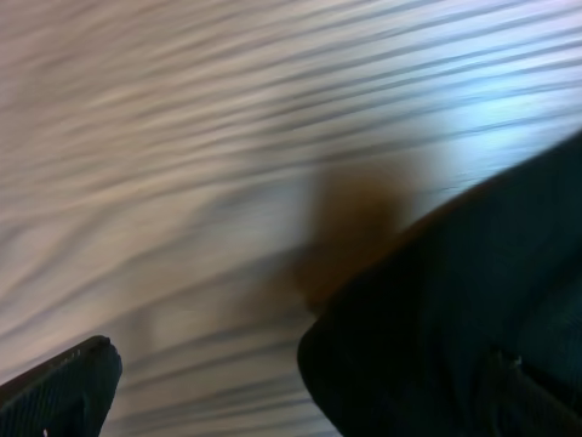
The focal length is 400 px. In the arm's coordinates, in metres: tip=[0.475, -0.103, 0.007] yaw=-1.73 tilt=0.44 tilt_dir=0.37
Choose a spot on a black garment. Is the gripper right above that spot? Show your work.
Black garment: at (529, 284)
Where the gripper would land: (302, 338)
Offset right in the image ≈ 0.056 m
Offset up in the image ≈ 0.019 m
Image right, in the arm's axes = (cos(yaw), sin(yaw)) = (cos(-1.73), sin(-1.73)) = (-0.159, -0.987)
Image up, in the arm's axes = (-sin(yaw), cos(yaw)) = (0.987, -0.159)
Move = offset right * image right + offset up * image up = 0.056 * (-0.159, -0.987) + 0.019 * (0.987, -0.159) = (0.010, -0.058) m
New position = tip + move = (0.475, -0.103) + (0.010, -0.058) = (0.485, -0.161) m
Distance to move = sqrt(0.010^2 + (-0.058)^2) = 0.059 m
Lined up (within 0.02 m)? 0.059 >= 0.02, so no
